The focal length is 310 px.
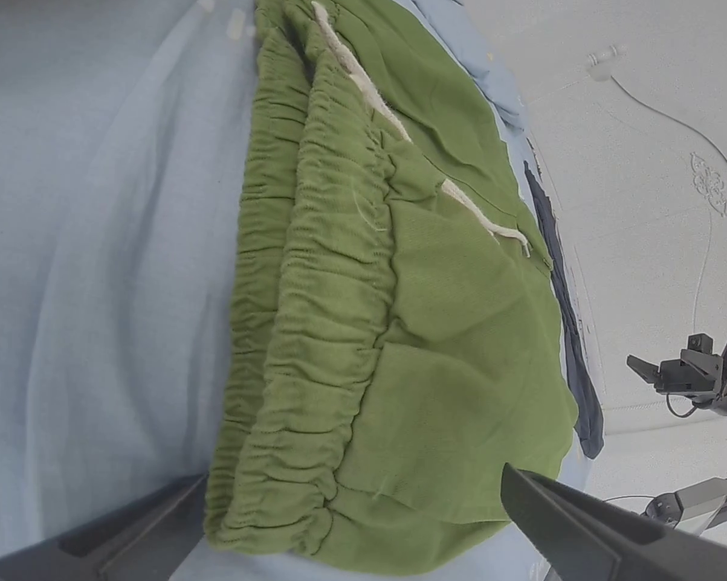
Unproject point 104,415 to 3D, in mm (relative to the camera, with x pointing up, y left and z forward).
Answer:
(-28, 60, 56)

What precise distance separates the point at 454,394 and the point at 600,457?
3.336ft

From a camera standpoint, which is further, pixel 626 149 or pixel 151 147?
pixel 626 149

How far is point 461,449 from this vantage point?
0.348 ft

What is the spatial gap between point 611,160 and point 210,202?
4.184 ft

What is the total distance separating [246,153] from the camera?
0.108 meters

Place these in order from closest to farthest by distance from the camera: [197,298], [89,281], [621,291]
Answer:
1. [89,281]
2. [197,298]
3. [621,291]

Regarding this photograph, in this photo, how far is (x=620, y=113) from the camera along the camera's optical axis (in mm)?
870

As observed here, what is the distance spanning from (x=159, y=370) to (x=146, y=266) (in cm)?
2.7

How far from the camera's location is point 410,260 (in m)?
0.110

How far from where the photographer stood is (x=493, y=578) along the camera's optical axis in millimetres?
152

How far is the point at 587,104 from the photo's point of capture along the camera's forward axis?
96.5 centimetres

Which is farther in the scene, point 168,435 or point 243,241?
point 243,241

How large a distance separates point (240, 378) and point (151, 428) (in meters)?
0.028

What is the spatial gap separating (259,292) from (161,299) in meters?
0.028

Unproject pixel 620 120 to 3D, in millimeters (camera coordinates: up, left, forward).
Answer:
(635, -921, 868)

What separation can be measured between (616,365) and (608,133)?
31.91 inches

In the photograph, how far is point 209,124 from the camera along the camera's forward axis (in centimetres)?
9.8

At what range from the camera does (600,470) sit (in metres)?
0.700

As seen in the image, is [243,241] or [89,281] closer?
[89,281]

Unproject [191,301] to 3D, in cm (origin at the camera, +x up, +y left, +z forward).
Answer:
(-0.2, 4.8, 8.1)

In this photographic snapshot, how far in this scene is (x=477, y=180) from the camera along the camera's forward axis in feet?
0.765

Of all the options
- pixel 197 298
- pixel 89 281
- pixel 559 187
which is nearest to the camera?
pixel 89 281
